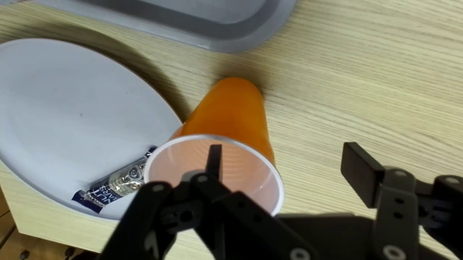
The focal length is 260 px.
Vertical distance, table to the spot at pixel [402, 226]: 0.18 m
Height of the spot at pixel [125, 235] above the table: 0.19 m
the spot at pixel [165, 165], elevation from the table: 0.11 m
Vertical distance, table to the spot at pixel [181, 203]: 0.17 m
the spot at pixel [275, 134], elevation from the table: 0.00 m
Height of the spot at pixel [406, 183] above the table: 0.15 m
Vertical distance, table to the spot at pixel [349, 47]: 0.00 m
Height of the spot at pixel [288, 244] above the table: 0.19 m
